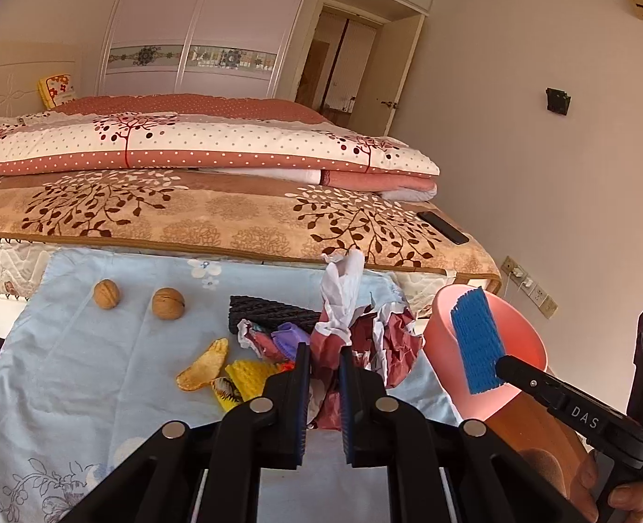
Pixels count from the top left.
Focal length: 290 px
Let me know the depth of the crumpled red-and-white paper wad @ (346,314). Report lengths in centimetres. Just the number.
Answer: 12.4
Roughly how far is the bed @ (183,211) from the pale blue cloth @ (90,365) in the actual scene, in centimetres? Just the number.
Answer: 33.7
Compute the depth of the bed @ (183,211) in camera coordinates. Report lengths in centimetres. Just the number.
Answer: 47.5
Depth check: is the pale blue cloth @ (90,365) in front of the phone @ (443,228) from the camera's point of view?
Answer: yes
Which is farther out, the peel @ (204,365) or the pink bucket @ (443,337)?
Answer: pink bucket
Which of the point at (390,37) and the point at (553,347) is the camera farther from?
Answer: point at (390,37)
